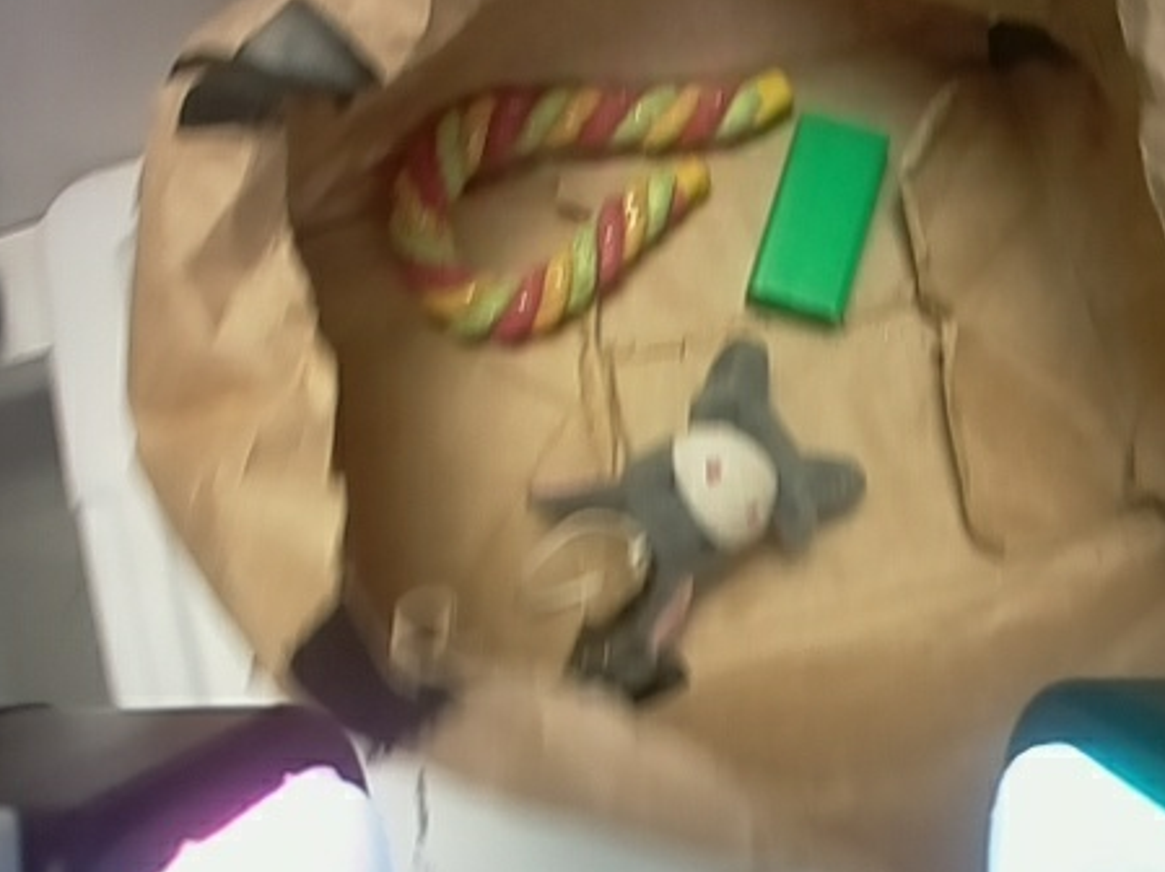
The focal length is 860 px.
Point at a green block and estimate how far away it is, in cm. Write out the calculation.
Pixel: (816, 232)
Opposite edges: (792, 312), (847, 123)
Apparent size = sqrt((847 - 792)**2 + (312 - 123)**2) = 197 px
Actual size ~ 6.1 cm
Distance from the camera = focal length * actual size / apparent size = 860 * 6.1 / 197 = 26.6 cm
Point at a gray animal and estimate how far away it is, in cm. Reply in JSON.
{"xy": [725, 484], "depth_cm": 21.9}
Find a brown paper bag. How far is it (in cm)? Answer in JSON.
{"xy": [1080, 382], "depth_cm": 26.4}
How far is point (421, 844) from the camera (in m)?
0.251
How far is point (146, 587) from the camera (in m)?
0.258
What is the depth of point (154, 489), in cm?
16.7
